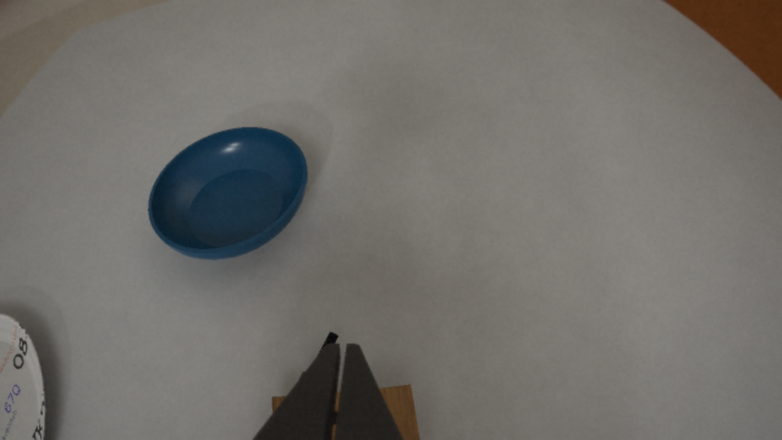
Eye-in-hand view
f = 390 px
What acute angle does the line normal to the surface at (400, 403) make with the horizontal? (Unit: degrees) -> 90 degrees
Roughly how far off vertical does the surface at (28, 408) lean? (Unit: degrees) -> 90 degrees
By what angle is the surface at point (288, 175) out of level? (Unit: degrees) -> 39 degrees
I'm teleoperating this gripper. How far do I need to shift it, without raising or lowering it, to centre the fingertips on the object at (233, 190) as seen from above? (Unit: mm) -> 132 millimeters
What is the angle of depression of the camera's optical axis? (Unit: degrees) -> 52 degrees
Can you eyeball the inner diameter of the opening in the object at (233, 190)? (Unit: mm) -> 90 millimeters
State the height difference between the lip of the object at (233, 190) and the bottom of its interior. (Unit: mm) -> 21 millimeters
